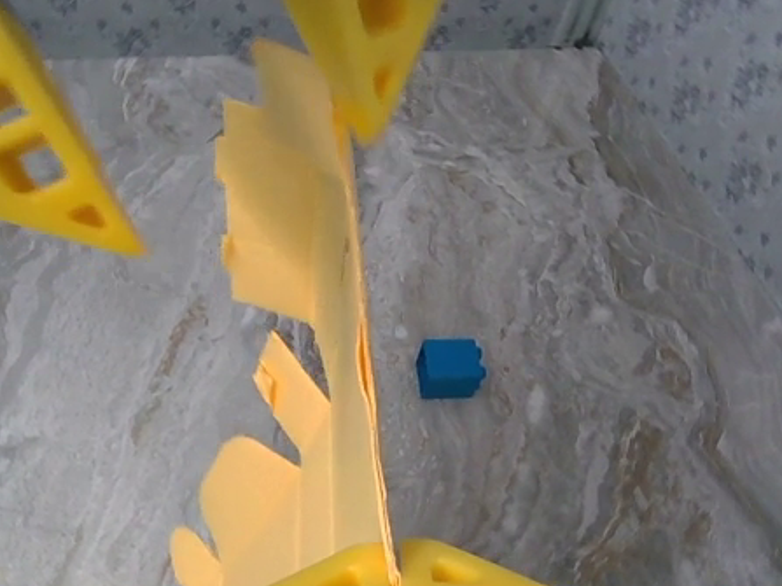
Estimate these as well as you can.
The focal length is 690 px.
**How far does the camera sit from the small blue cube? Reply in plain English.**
Estimated at 48.0 centimetres.

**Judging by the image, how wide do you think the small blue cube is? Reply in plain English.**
That'd be about 4.7 centimetres.

